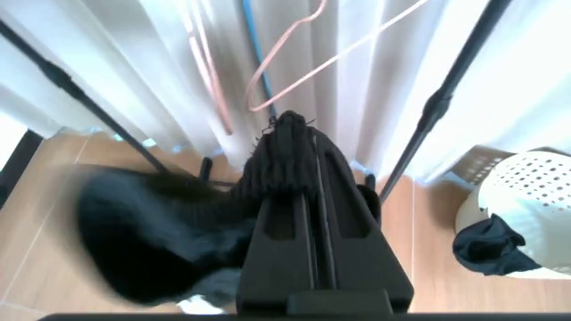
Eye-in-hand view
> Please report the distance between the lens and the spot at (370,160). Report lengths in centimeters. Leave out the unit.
118.0
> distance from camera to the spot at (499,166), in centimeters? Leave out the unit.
91.3
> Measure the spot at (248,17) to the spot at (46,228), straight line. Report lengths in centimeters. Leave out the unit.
148.3
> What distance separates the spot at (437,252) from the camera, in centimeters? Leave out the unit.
113.5
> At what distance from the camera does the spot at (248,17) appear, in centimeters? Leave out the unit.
60.4
